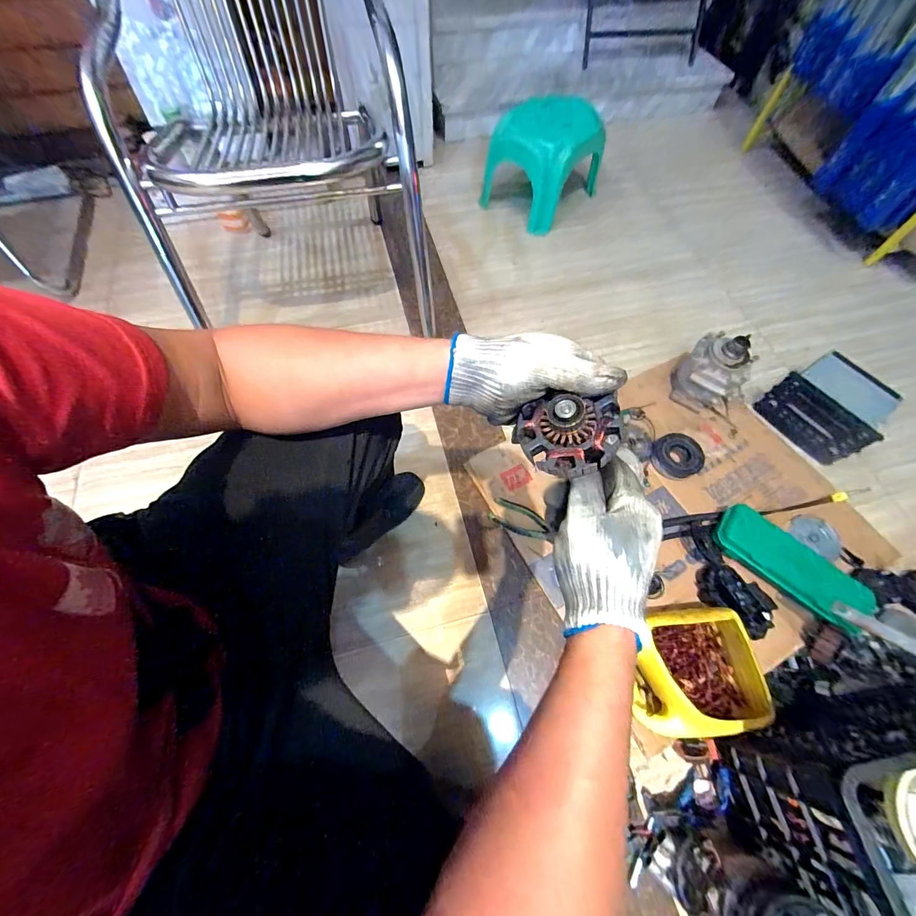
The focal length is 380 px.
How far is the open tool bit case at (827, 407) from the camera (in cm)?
94.4
